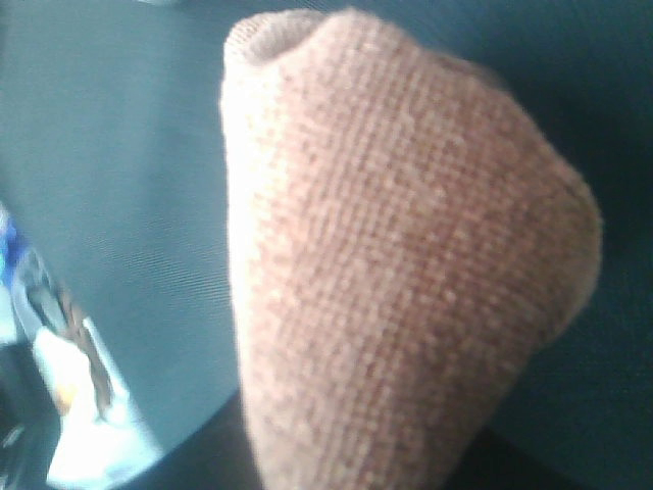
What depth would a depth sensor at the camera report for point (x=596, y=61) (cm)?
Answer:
14.0 cm
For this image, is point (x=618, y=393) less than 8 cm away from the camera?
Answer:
no
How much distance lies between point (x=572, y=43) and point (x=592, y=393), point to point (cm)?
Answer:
9.8 cm
